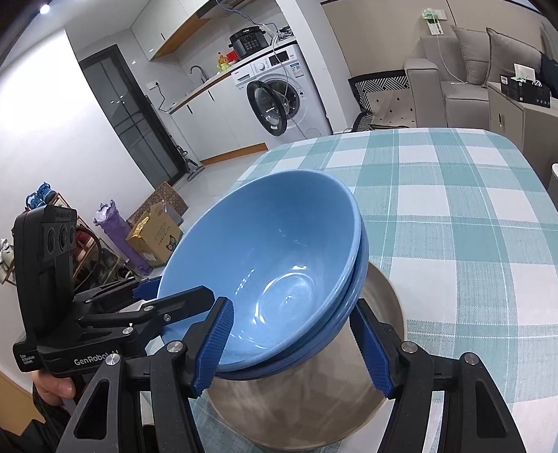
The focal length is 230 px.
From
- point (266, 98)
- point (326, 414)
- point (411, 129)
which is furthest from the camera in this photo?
point (266, 98)

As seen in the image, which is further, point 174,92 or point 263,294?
point 174,92

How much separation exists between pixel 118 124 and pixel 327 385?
280.8cm

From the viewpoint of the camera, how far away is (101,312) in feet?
0.465

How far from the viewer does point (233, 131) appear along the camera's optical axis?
2.119 metres

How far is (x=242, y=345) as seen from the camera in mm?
171

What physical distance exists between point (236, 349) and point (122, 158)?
1.874 m

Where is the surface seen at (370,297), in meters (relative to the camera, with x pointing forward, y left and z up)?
(0.184, -0.082, -0.062)

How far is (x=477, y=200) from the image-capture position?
22.6cm

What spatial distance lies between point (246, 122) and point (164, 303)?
6.901 feet

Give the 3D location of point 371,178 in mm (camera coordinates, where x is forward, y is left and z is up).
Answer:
(361, -157, 85)

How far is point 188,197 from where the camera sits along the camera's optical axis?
6.940 ft

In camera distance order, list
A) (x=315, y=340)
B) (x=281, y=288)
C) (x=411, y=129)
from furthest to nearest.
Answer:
(x=411, y=129) > (x=281, y=288) > (x=315, y=340)

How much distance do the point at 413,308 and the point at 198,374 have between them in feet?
0.647

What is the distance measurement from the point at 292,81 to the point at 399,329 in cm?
167.2

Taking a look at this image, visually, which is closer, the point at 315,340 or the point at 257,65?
the point at 315,340

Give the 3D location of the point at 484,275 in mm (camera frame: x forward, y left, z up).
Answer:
(159, -212, -45)

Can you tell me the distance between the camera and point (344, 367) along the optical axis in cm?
15.4

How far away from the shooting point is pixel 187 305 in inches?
5.56

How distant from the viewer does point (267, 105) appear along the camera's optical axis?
5.176 feet

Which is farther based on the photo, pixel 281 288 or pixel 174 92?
pixel 174 92

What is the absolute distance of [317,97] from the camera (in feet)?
4.714

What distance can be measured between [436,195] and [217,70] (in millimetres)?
2696
